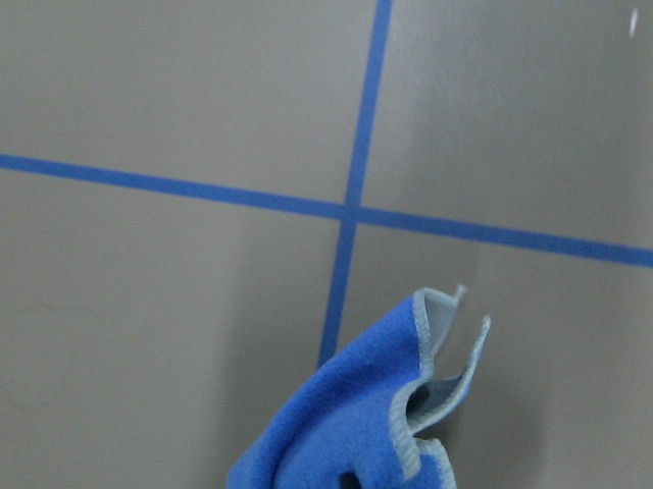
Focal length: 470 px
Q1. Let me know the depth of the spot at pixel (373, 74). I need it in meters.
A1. 0.297 meters

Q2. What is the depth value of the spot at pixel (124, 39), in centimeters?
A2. 32.7 centimeters

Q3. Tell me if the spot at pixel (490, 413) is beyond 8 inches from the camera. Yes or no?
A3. yes

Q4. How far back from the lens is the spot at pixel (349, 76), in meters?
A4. 0.300 meters

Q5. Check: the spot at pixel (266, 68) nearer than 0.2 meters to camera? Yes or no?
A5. no

